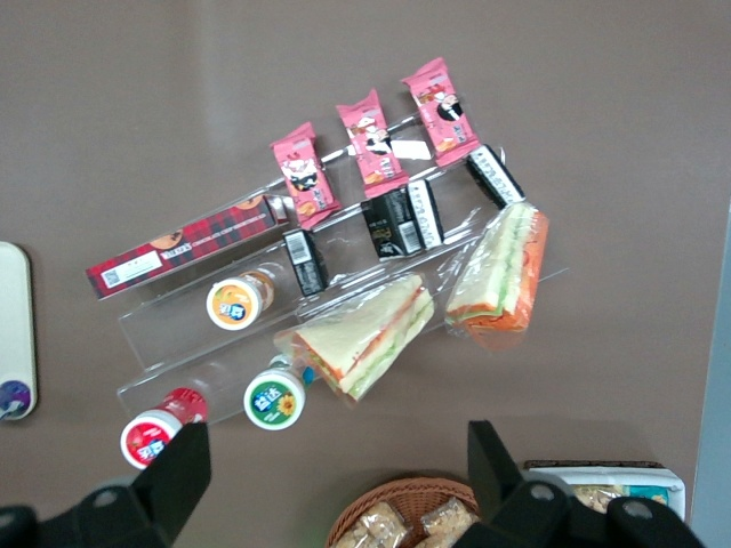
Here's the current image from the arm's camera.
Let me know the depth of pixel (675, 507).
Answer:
0.602 meters
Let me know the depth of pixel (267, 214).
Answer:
0.507 meters
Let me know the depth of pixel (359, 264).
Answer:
0.611 meters
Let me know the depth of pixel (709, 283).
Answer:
0.612 meters
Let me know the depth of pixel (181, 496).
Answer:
0.118 meters
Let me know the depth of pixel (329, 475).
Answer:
0.657 meters
